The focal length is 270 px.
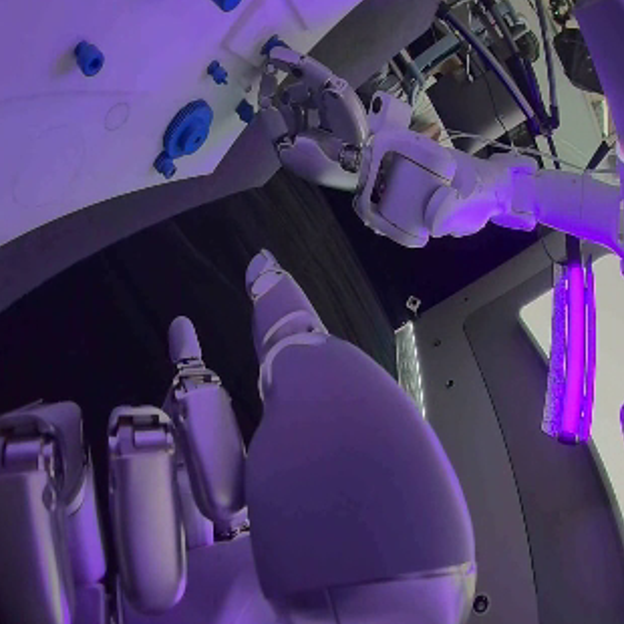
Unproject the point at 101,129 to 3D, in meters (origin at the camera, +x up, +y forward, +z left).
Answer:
(0.125, 0.157, 0.153)

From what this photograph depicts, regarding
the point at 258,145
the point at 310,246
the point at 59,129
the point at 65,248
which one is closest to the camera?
the point at 59,129

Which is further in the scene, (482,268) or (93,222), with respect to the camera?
(482,268)

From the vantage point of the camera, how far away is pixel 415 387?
207.0 cm

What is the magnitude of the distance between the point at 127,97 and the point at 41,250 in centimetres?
14.6

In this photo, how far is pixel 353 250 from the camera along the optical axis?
285.5 centimetres

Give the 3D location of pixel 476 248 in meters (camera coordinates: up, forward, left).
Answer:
(0.579, 2.619, -1.710)

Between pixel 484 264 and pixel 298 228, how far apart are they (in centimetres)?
200.7

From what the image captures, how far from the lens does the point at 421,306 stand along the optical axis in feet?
9.365

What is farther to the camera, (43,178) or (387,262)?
(387,262)

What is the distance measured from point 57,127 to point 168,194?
25.0 cm

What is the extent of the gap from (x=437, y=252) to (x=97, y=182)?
2.971 metres

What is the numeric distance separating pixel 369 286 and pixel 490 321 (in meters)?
1.193

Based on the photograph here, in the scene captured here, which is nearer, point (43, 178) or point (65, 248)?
point (43, 178)

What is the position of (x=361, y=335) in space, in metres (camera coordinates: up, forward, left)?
(-0.138, 2.138, -0.389)

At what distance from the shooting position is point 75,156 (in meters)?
0.148

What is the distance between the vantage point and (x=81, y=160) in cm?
15.7

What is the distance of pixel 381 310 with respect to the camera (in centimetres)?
286.4

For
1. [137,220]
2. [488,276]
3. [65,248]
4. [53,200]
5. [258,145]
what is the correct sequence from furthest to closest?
1. [488,276]
2. [258,145]
3. [137,220]
4. [65,248]
5. [53,200]

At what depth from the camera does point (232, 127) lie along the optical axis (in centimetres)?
35.7

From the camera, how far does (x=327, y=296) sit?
1881 millimetres

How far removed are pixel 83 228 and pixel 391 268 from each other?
2853 millimetres

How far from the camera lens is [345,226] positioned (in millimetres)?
2850
